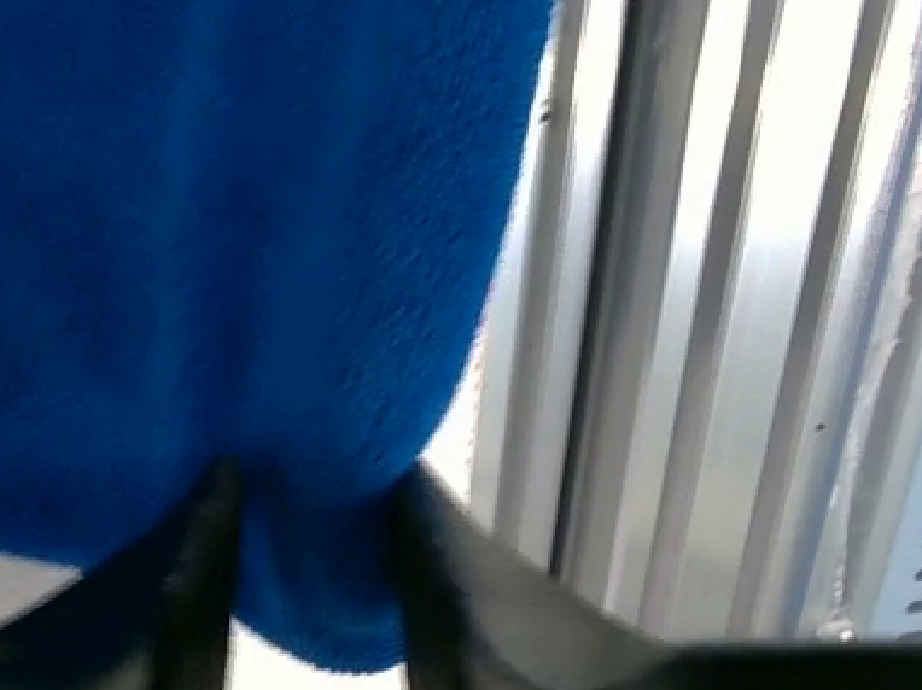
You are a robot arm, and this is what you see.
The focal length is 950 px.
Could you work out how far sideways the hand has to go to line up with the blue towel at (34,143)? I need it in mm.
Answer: left 42
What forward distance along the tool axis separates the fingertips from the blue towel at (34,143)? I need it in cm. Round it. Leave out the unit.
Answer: 4
